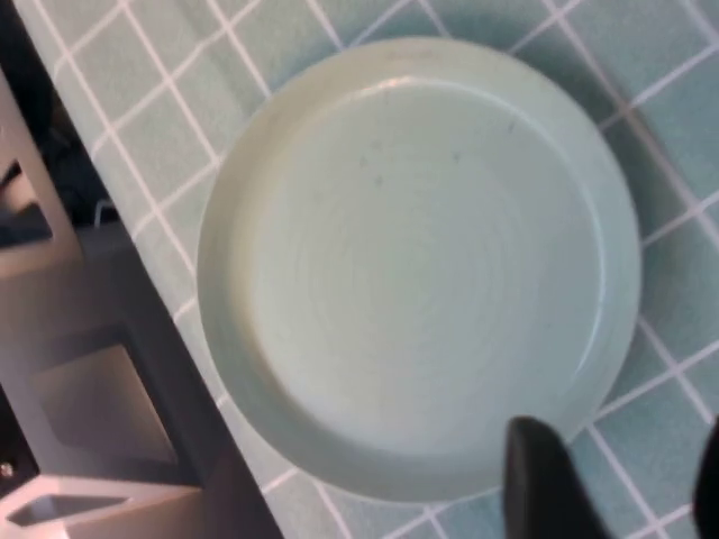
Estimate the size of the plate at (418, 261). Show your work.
Real span ≈ 20.5 cm
Opposite edges: (228, 392), (604, 144)
Span in the image = sqrt((604 - 228)^2 + (392 - 144)^2) = 450 px
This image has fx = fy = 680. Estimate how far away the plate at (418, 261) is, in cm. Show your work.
Depth = focal length * real span / span in the image = 680 * 20.5 / 450 = 31.0 cm
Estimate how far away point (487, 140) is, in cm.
30.4
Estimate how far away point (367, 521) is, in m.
0.33
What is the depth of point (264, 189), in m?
0.34
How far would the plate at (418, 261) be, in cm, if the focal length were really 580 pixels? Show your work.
Depth = focal length * real span / span in the image = 580 * 20.5 / 450 = 26.4 cm
